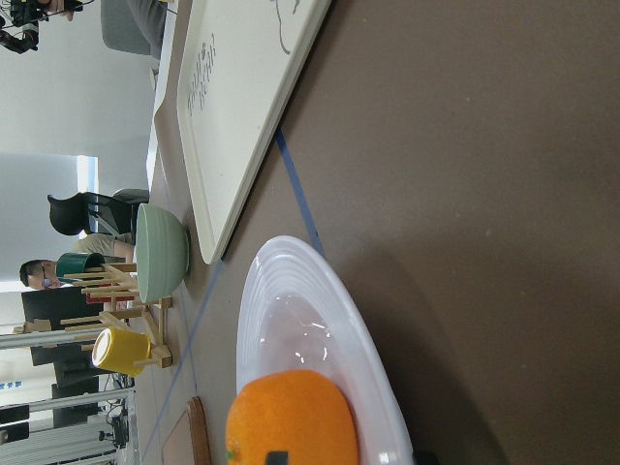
Question: The spot at <430, 175> or the spot at <493, 19>, farther from camera?
Answer: the spot at <430, 175>

Question: How far from the camera would you say the spot at <381, 147> is?
Answer: roughly 214 millimeters

Question: I want to know how far the spot at <539, 90> is from the camera.
Answer: roughly 140 millimeters

Question: Distance of the spot at <430, 175> relative to the spot at <539, 90>?
Answer: roughly 54 millimeters

Question: What's the camera's distance to the spot at <303, 160>?
Answer: roughly 288 millimeters

Question: Where along the depth axis is the spot at <290, 406>, counting from the camera?
Answer: roughly 186 millimeters

Question: The spot at <493, 19> to the spot at <290, 406>, how far?
Answer: roughly 166 millimeters

Question: How far is it from the spot at <205, 202> over to the spot at <381, 147>?
Answer: roughly 321 millimeters

